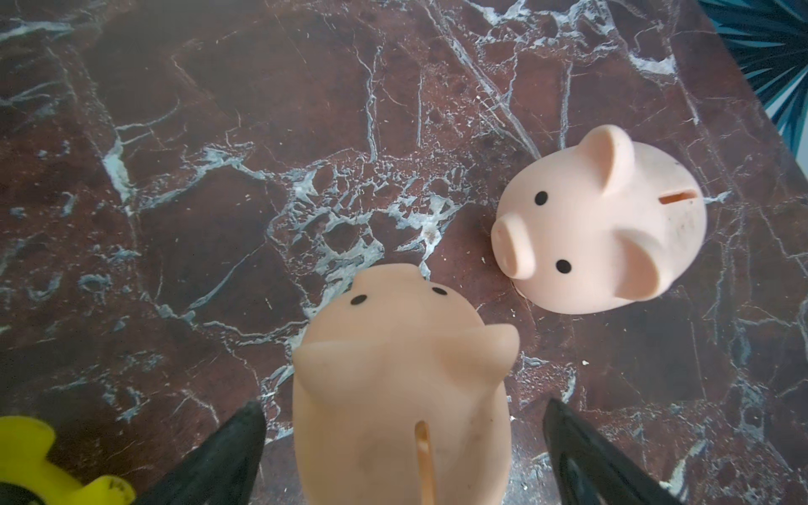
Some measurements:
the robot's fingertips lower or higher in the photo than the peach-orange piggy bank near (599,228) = lower
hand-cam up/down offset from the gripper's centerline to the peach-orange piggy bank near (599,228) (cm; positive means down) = -3.4
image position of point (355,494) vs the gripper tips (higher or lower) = lower
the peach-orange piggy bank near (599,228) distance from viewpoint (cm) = 14.1
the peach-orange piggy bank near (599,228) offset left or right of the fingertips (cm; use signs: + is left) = -9.8
